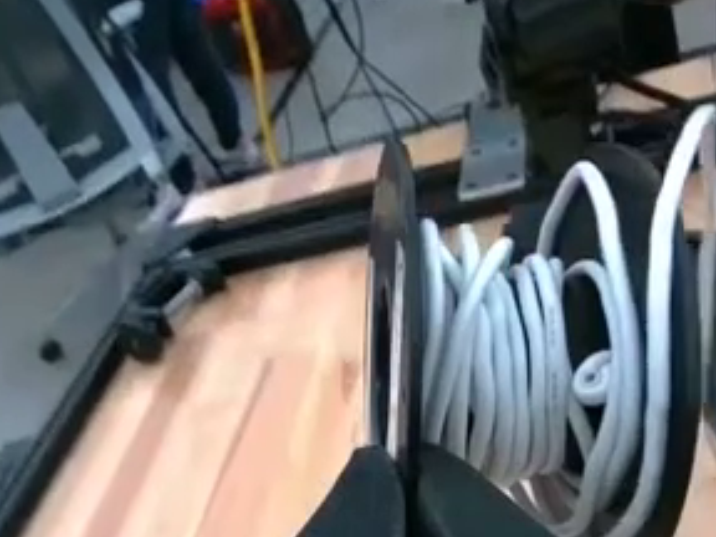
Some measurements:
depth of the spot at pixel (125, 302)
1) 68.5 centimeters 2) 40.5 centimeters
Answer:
1
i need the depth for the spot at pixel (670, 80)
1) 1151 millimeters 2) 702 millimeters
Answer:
2
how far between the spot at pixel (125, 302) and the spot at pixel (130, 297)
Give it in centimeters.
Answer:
0.8 centimeters.
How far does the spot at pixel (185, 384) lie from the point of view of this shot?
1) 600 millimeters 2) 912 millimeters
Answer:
1
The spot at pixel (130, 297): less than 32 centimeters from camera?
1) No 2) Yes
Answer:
1
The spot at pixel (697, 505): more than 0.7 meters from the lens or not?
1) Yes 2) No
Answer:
2
